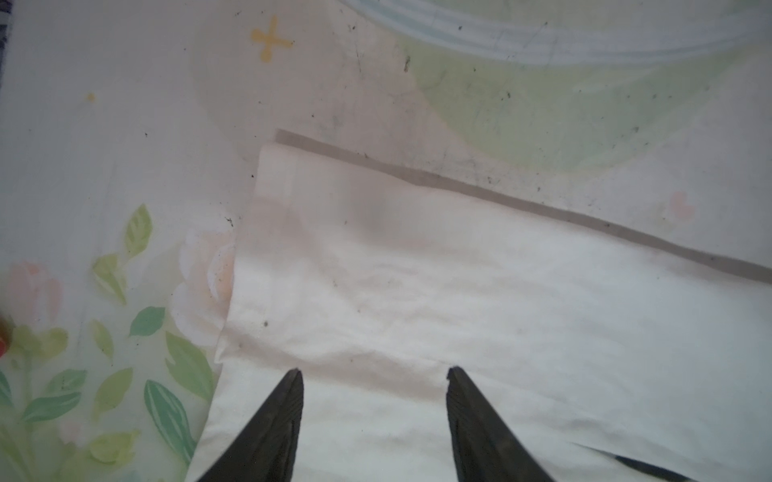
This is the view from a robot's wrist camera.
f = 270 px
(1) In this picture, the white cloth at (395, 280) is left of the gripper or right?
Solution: right
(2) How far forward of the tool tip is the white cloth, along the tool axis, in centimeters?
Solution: 6.9 centimeters
